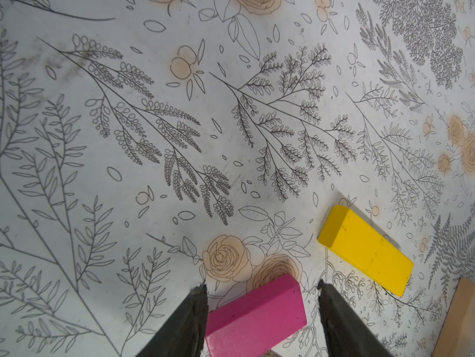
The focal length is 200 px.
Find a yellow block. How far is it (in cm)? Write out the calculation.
Pixel: (348, 234)
Edge pixels: (356, 267), (379, 234)
Span in pixels = √((379 − 356)² + (267 − 234)²) = 40 px
Real span ≈ 3.0 cm
Distance from the camera = focal length × real span / span in pixels = 200 × 3.0 / 40 = 15.0 cm
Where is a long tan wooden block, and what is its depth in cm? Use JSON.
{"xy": [468, 301], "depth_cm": 21.0}
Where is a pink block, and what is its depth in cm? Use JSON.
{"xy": [255, 321], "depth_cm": 11.5}
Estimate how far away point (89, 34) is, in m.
0.09
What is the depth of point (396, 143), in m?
0.18
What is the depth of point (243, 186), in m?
0.12
